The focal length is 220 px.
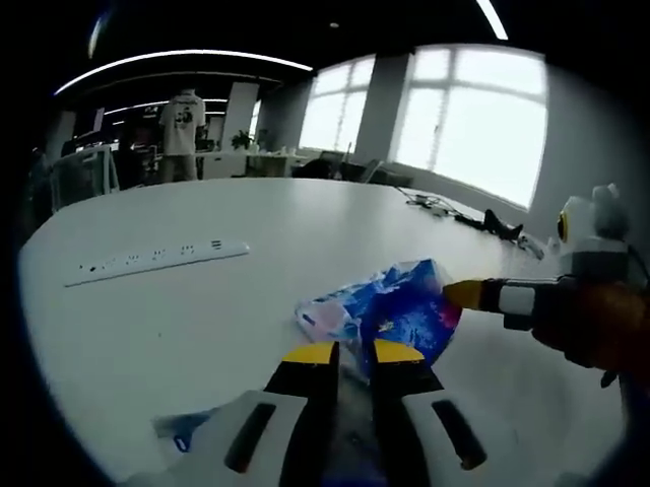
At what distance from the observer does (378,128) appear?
244.4 cm

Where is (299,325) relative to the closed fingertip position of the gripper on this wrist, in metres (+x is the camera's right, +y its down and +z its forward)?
(-0.035, 0.009, 0.038)

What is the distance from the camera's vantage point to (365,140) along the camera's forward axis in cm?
265.4

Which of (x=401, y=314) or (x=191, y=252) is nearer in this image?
(x=401, y=314)

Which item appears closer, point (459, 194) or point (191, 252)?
point (191, 252)

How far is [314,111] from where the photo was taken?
3.43 metres

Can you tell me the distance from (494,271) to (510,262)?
146mm

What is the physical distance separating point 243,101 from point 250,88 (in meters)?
0.39

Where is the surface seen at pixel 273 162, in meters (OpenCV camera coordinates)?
(-1.095, -1.327, 2.937)

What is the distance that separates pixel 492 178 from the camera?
1.63 meters

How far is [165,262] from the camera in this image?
184 millimetres

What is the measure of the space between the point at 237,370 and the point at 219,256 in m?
0.16

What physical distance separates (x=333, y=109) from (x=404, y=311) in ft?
12.51

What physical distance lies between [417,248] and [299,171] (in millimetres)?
2226

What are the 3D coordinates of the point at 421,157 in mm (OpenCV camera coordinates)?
(859, -1052, 2175)

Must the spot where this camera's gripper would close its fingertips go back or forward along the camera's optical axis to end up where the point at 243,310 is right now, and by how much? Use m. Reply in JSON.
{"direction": "forward", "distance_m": 0.037}

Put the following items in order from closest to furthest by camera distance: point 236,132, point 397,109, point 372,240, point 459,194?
point 372,240
point 459,194
point 397,109
point 236,132

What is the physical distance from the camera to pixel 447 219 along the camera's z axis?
685 mm

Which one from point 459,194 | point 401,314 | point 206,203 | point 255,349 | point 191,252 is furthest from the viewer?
point 459,194

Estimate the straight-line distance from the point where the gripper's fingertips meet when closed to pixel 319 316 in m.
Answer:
0.02

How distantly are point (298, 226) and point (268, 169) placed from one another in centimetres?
318.8

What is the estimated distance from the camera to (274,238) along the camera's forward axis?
0.30 metres

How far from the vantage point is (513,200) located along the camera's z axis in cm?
150.8

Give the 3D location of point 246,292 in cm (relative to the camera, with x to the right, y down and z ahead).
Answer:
(-9.3, 3.9, 18.3)

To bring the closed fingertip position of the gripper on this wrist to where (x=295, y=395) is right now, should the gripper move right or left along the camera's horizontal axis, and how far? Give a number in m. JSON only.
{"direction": "left", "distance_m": 0.017}

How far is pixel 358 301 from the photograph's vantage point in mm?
137

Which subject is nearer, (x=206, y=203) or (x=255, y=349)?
(x=255, y=349)
